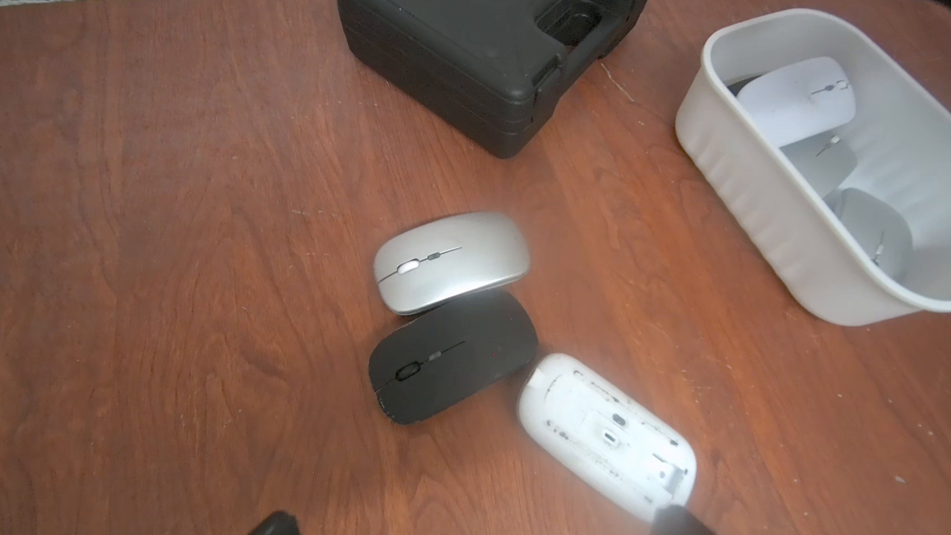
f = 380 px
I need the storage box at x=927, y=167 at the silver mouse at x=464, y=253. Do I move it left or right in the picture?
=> left
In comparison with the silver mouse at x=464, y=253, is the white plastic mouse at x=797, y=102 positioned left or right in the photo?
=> right
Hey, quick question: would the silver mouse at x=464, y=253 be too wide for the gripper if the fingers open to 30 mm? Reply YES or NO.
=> YES.
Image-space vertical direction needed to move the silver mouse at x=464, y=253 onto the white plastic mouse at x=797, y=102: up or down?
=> up
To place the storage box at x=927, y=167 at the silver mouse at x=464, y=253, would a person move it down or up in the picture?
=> down
